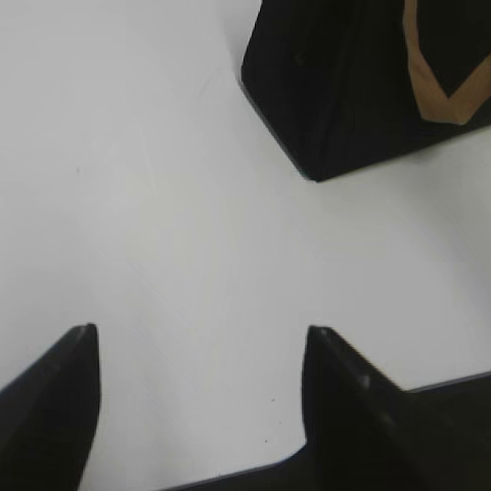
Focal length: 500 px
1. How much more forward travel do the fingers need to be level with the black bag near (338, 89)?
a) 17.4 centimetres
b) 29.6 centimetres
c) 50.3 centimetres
b)
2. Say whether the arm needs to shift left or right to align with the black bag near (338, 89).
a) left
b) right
b)
